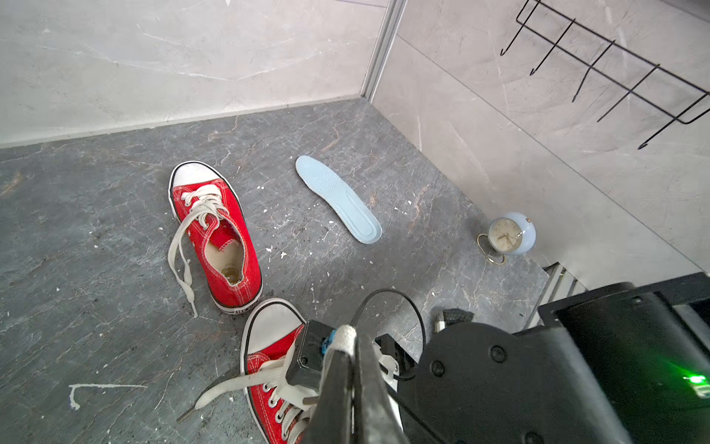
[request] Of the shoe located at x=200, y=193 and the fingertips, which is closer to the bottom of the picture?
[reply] the fingertips
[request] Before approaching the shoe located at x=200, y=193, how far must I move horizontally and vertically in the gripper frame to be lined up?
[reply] left 22.7cm; down 5.5cm
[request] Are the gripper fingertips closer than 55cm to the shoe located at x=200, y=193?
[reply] yep
